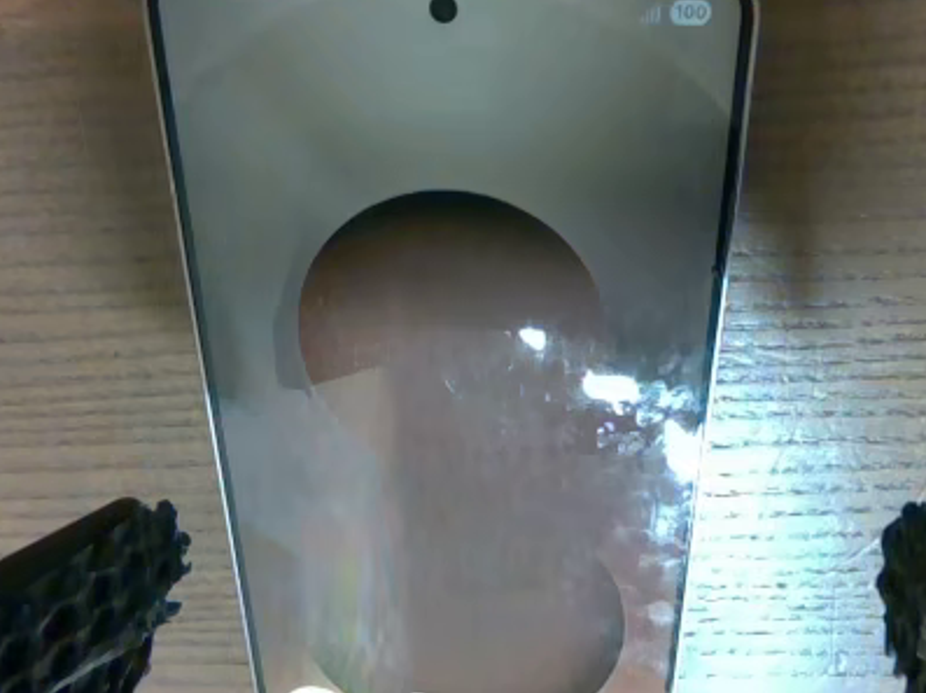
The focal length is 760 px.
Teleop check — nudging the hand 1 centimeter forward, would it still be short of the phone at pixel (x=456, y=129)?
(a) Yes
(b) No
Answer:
a
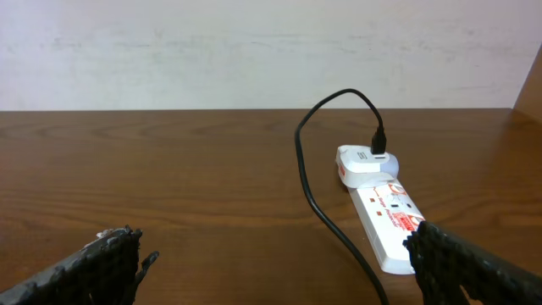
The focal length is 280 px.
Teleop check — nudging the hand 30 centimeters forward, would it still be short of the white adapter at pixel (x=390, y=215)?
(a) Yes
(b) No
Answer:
b
